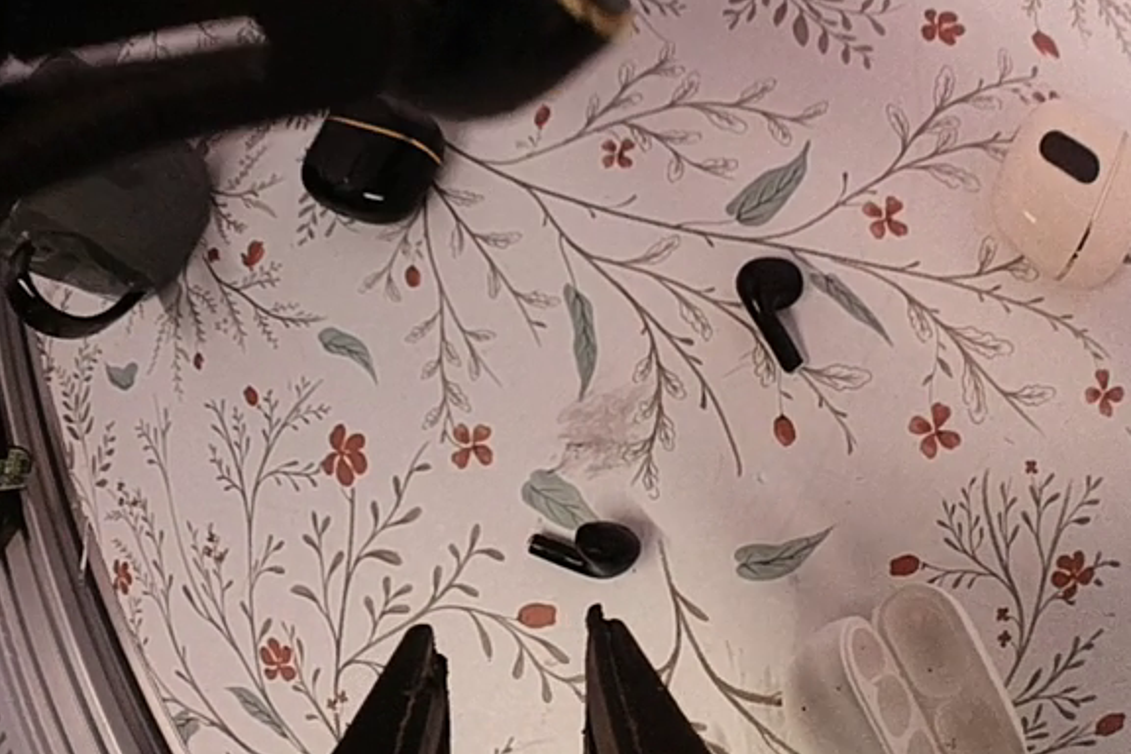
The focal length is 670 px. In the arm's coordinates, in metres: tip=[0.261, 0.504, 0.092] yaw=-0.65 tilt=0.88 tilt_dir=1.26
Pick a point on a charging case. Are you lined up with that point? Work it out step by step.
Charging case: pixel (1063, 187)
Where the gripper would land if lowered straight down: (629, 605)
Gap right in the image ≈ 0.133 m
Gap up in the image ≈ 0.089 m
Image right, in the arm's axes = (cos(yaw), sin(yaw)) = (cos(-0.65), sin(-0.65)) = (0.796, -0.605)
Image up, in the arm's axes = (-sin(yaw), cos(yaw)) = (0.605, 0.796)
Move = gap right × image right + gap up × image up = 0.133 × (0.796, -0.605) + 0.089 × (0.605, 0.796) = (0.160, -0.010) m
New position = tip + move = (0.261, 0.504) + (0.160, -0.010) = (0.421, 0.494) m
Distance to move = √(0.160² + (-0.010)²) = 0.160 m
Lined up (within 0.02 m)? 0.160 ≥ 0.02, so no
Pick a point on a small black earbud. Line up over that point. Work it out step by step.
Small black earbud: pixel (770, 281)
Where the gripper would land if lowered straight down: (629, 605)
Gap right in the image ≈ 0.046 m
Gap up in the image ≈ 0.082 m
Image right, in the arm's axes = (cos(yaw), sin(yaw)) = (cos(-0.65), sin(-0.65)) = (0.796, -0.605)
Image up, in the arm's axes = (-sin(yaw), cos(yaw)) = (0.605, 0.796)
Move = gap right × image right + gap up × image up = 0.046 × (0.796, -0.605) + 0.082 × (0.605, 0.796) = (0.086, 0.037) m
New position = tip + move = (0.261, 0.504) + (0.086, 0.037) = (0.347, 0.541) m
Distance to move = √(0.086² + 0.037²) = 0.094 m
Lined up before the move (within 0.02 m)? 0.094 ≥ 0.02, so no
